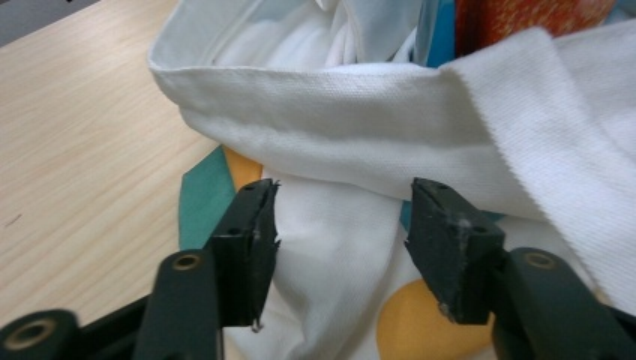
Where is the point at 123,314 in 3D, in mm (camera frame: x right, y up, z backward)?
(-37, -26, -62)

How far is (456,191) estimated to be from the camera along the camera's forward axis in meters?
0.094

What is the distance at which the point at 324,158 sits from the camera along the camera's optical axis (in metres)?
0.106

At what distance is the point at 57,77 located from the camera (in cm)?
24.6

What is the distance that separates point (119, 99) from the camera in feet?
0.730

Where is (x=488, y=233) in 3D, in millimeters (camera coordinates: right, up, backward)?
(35, -11, -68)

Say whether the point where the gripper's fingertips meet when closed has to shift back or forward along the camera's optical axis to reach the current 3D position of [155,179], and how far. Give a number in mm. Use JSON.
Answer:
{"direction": "forward", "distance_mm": 68}

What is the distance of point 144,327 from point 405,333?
2.86 inches

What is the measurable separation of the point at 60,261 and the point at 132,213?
0.040 metres

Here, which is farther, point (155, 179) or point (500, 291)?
point (155, 179)

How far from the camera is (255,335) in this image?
0.365ft

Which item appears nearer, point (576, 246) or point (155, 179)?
point (576, 246)

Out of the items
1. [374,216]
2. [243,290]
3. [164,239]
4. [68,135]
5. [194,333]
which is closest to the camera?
[194,333]

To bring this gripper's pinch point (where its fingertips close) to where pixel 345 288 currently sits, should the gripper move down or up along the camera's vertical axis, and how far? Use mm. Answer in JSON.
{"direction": "down", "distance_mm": 25}

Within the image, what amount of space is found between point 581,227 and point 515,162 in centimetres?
2.1

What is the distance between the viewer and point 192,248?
14.6 centimetres

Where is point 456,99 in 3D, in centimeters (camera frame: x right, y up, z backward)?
(3.8, 2.2, -9.0)

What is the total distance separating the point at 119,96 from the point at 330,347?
0.219 m

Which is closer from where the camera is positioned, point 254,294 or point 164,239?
point 254,294

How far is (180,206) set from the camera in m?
0.167

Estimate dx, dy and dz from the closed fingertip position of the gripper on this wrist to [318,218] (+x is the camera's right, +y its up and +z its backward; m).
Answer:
(-0.009, -0.007, -0.009)

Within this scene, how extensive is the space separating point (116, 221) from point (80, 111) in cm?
10.2

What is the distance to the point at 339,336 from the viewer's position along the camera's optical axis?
96mm

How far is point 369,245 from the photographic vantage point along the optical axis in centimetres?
10.5

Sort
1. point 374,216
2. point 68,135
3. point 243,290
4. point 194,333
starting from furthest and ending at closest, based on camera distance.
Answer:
point 68,135, point 374,216, point 243,290, point 194,333

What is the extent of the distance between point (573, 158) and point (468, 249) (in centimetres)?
4.1

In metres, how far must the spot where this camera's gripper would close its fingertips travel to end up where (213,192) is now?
0.079
